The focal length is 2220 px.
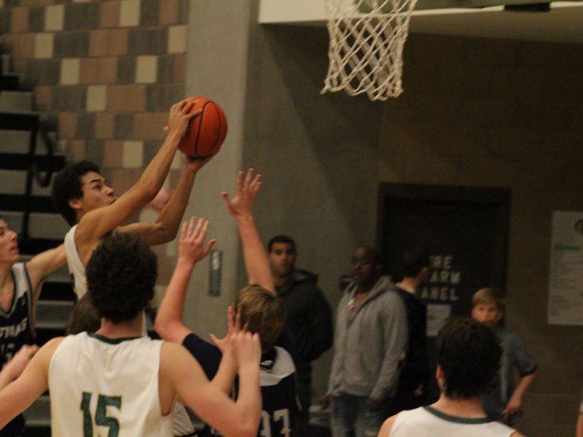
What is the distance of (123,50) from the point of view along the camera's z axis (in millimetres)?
16237

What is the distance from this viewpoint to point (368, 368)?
13155 mm

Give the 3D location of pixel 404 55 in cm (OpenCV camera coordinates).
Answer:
(78, -113, 1549)

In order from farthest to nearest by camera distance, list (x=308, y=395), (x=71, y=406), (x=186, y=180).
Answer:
(x=308, y=395)
(x=186, y=180)
(x=71, y=406)

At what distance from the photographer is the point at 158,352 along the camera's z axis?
5855 millimetres

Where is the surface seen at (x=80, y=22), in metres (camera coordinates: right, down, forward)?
(-1.60, -1.49, 16.93)

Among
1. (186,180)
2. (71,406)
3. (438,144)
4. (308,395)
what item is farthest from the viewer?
(438,144)

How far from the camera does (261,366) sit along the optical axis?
280 inches

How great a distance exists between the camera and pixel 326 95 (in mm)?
15346

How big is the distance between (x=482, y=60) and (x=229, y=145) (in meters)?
2.19

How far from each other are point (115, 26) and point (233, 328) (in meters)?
10.2

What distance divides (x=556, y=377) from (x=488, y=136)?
1.80 metres

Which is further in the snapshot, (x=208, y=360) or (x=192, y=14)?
(x=192, y=14)

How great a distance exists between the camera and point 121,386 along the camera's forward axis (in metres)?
5.86

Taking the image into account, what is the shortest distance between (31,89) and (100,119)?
1493 millimetres

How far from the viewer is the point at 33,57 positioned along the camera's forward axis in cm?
1779

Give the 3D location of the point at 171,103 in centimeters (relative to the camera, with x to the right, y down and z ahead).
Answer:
(-83, -80, 1549)

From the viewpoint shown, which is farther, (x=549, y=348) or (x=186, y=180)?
(x=549, y=348)

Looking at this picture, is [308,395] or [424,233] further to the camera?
[424,233]

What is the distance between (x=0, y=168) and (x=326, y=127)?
3.07 metres

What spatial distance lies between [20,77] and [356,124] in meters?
3.59

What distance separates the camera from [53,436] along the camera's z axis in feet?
20.2

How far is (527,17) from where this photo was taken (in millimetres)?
12946
